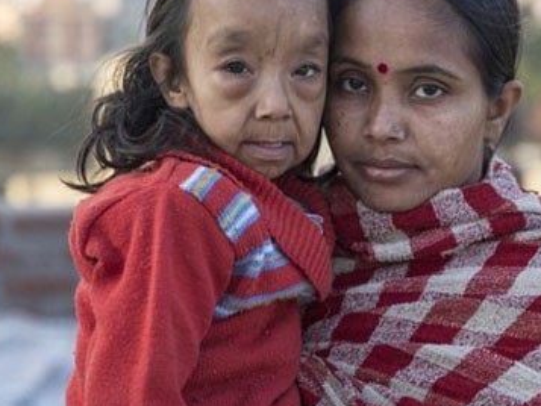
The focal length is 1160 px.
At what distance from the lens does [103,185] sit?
1.68 meters

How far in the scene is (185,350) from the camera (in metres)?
1.44

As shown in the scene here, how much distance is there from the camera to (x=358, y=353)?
1.79 meters

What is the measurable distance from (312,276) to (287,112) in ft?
0.77

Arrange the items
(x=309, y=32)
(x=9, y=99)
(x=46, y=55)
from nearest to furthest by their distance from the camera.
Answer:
1. (x=309, y=32)
2. (x=9, y=99)
3. (x=46, y=55)

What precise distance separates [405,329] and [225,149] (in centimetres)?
40

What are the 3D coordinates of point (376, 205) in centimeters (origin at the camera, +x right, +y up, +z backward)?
(17, 0, -183)

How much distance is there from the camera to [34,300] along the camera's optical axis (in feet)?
16.0

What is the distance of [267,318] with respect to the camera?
5.37 ft

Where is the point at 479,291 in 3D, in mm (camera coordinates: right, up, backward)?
(315, -133, -1751)

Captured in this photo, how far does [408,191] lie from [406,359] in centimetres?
26

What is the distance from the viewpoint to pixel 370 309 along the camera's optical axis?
1.82 m

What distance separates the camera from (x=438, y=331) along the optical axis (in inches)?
69.0

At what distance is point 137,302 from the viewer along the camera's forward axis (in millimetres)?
1437

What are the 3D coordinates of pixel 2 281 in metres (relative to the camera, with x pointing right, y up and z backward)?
(-1.10, -0.32, -4.82)

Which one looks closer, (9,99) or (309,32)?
(309,32)

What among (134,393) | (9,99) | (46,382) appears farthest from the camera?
(9,99)

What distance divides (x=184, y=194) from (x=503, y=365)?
55 cm

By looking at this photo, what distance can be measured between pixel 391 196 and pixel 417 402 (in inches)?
12.6

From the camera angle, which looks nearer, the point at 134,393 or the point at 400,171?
the point at 134,393

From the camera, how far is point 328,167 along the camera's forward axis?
2.00 m

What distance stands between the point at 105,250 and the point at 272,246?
0.77 feet

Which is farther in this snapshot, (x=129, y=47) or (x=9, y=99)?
(x=9, y=99)
